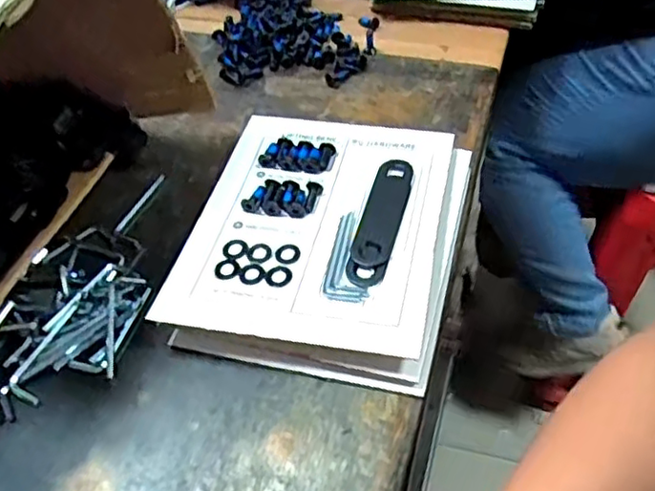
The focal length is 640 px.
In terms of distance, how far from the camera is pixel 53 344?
1.628 ft

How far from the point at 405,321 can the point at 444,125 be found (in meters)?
0.250

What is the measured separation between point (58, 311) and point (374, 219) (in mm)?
252

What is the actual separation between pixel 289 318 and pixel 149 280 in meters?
0.145

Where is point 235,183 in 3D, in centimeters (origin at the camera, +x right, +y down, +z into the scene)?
(-8.0, -5.4, 56.3)

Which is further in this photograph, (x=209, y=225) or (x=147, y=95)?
(x=147, y=95)

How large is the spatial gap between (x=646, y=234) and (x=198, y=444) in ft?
2.281

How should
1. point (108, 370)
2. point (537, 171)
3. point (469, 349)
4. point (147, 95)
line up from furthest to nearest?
point (469, 349)
point (537, 171)
point (147, 95)
point (108, 370)

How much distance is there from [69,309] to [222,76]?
0.307 m

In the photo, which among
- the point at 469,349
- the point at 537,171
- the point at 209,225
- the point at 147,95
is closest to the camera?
the point at 209,225

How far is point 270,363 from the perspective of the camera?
1.536ft

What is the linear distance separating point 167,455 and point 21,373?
132 millimetres

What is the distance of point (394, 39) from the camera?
2.336 ft

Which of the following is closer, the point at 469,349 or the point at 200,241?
the point at 200,241

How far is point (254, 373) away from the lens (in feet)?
1.534

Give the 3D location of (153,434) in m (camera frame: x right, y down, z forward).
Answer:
(-0.118, 0.128, 0.451)

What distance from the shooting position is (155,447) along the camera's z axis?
17.48 inches

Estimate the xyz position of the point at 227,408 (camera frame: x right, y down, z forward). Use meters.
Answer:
(-0.069, 0.113, 0.456)

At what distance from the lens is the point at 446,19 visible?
71.8cm

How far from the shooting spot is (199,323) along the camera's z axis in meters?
0.458

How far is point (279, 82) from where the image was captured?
2.211 ft

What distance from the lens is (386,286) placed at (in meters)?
0.459

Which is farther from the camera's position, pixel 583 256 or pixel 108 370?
pixel 583 256
